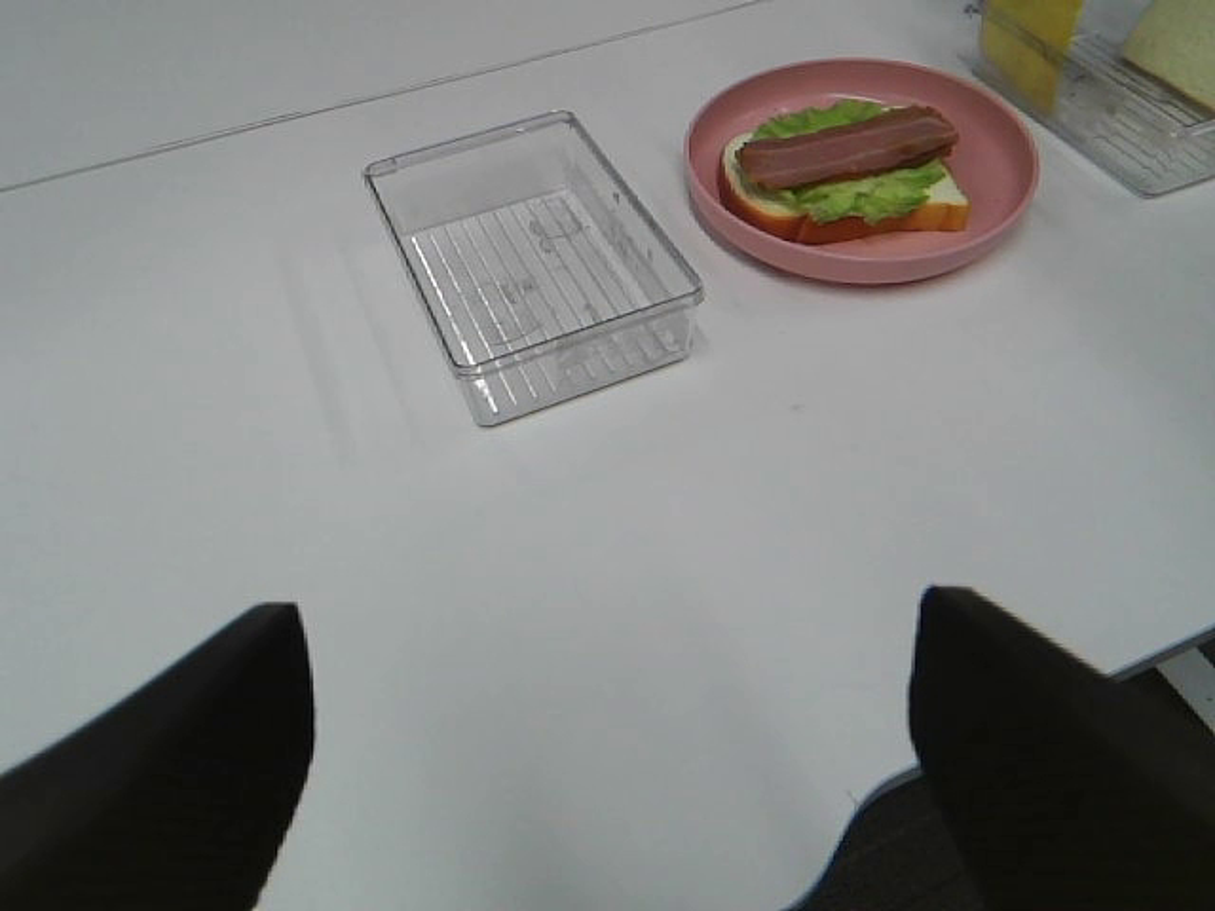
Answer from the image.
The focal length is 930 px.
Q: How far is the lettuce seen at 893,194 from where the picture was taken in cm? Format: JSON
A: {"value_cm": 54.7}
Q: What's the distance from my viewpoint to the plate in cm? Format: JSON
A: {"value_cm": 58.1}
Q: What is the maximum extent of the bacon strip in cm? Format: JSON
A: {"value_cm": 13.3}
